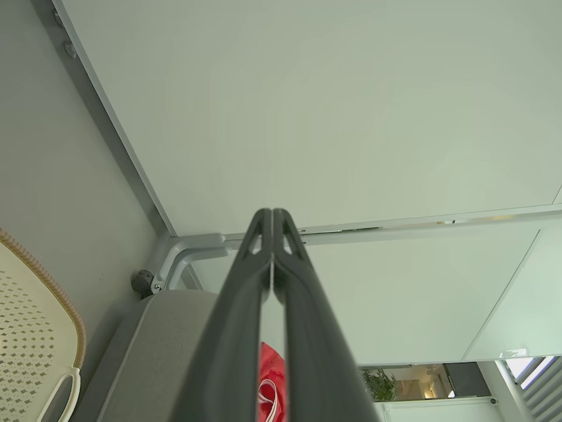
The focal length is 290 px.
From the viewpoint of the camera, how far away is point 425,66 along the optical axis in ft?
1.93

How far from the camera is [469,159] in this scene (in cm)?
73.2

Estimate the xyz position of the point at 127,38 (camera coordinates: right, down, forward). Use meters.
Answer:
(-0.313, -0.353, 0.550)

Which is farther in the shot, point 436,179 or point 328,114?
point 436,179

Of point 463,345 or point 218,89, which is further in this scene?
point 463,345

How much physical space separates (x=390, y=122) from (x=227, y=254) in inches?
24.71

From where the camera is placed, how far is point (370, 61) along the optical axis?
1.916ft

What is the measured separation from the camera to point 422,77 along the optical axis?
602 mm

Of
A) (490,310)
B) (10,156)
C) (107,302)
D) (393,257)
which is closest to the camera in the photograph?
(10,156)

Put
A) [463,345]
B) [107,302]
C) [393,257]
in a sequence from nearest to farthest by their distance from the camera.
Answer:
[107,302] → [393,257] → [463,345]

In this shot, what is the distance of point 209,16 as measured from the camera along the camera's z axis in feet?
1.73

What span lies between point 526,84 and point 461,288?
736 millimetres

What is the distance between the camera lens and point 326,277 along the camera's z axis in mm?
1056

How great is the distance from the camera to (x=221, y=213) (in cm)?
86.4

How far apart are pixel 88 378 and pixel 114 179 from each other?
1.582 feet

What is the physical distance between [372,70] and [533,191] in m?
0.58

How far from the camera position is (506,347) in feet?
4.53

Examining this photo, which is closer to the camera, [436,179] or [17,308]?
[17,308]

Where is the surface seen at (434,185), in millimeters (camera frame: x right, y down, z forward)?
(409, -69, 790)

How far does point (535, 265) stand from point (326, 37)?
103.1cm

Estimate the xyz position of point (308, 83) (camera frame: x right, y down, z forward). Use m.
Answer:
(0.060, -0.275, 0.614)

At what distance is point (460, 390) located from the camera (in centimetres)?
346.4

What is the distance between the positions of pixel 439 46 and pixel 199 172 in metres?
0.61
